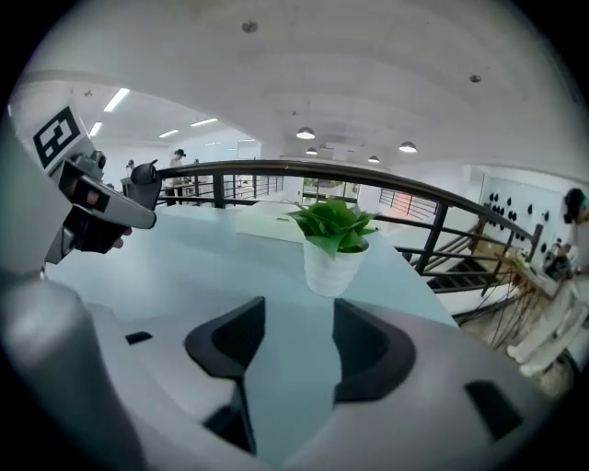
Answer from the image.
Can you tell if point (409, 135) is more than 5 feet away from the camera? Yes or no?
Yes.
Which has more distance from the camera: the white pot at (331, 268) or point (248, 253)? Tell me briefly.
Point (248, 253).
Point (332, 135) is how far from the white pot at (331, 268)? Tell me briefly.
22.6 feet
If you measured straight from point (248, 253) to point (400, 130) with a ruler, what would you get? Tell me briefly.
Just about 20.0 feet.
